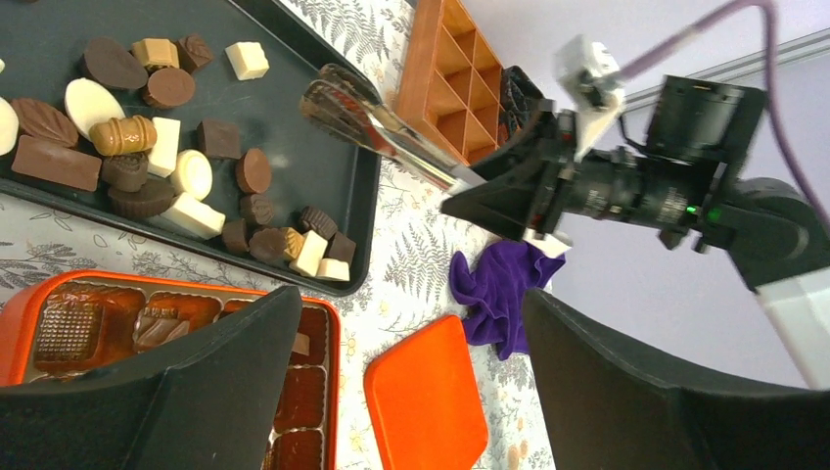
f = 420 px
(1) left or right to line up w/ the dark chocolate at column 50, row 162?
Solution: Left
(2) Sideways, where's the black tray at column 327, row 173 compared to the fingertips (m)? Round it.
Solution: Left by 0.09 metres
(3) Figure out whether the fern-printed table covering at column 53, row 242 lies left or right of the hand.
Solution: Left
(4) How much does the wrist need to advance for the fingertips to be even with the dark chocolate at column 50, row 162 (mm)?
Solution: About 95 millimetres
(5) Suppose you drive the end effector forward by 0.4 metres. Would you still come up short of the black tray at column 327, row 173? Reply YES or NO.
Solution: NO
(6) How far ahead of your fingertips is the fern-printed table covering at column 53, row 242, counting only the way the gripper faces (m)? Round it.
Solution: About 0.07 metres
